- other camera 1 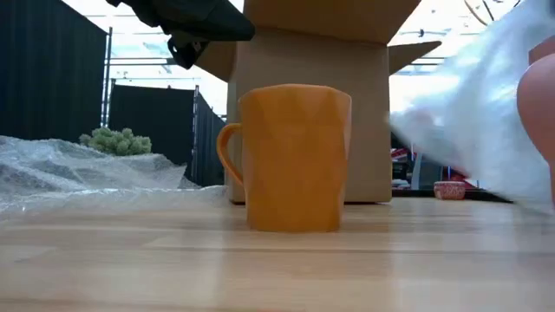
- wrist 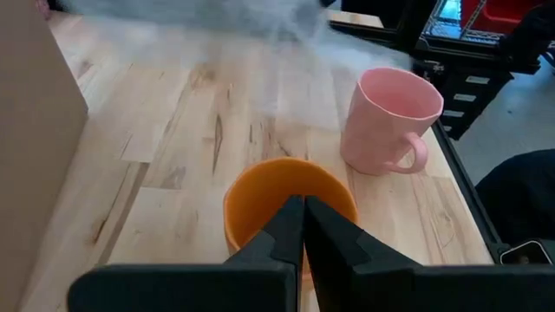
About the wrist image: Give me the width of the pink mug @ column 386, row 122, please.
3.2 inches

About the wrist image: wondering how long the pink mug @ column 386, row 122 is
4.8 inches

